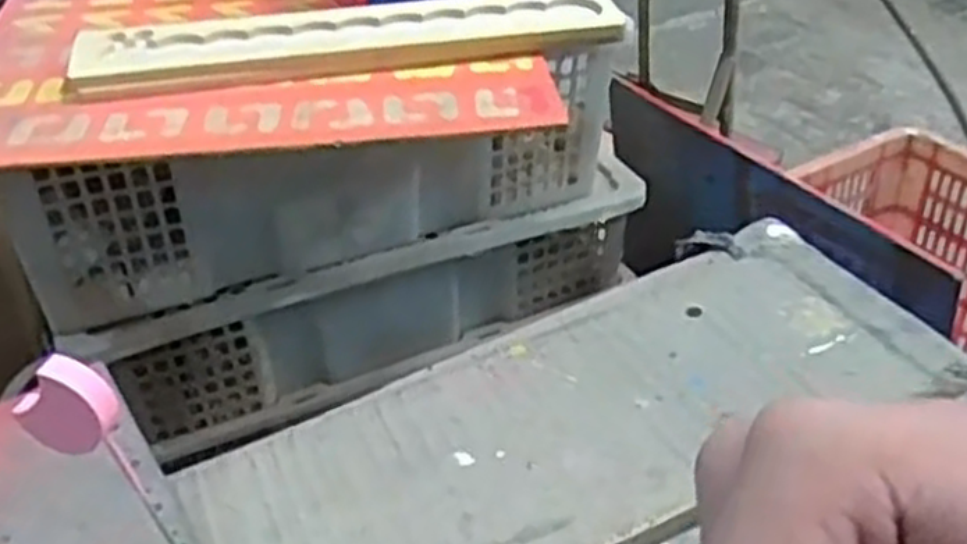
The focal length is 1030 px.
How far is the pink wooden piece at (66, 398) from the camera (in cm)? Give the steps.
Opposite edges: (33, 375), (116, 427)
True span ≈ 4.0 cm
Span in the image = √((116 - 33)² + (427 - 375)²) = 98 px
Distance from the camera = focal length · true span / span in the image = 1030 · 4.0 / 98 = 42.0 cm
